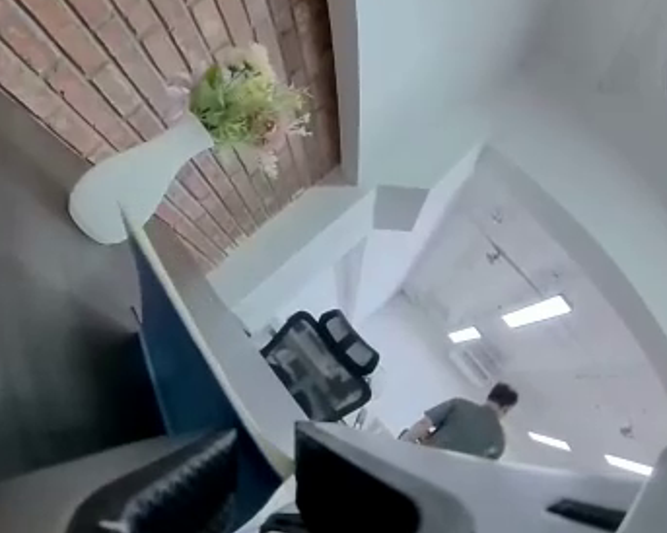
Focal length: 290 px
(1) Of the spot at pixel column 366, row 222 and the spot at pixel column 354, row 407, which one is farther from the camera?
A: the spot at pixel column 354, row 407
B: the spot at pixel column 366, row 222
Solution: B
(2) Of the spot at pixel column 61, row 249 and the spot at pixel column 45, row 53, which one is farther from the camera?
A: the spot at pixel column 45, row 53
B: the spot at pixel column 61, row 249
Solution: A
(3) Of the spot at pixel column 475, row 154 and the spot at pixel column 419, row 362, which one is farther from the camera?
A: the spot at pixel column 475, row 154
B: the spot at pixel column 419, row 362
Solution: B
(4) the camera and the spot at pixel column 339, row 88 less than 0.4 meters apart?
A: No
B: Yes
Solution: A
